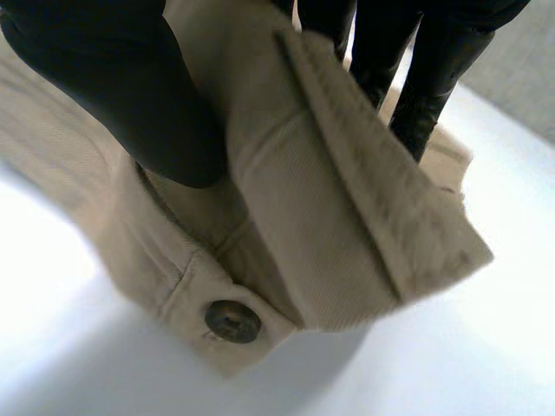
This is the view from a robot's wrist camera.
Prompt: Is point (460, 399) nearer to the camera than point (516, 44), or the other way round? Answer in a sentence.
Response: Between point (460, 399) and point (516, 44), the nearer to the camera turns out to be point (460, 399).

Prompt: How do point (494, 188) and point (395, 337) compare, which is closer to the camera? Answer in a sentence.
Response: In the depth comparison of point (494, 188) and point (395, 337), the closer one is point (395, 337).

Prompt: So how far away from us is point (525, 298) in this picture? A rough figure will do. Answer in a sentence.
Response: Looking through the camera, point (525, 298) is about 262 mm away.

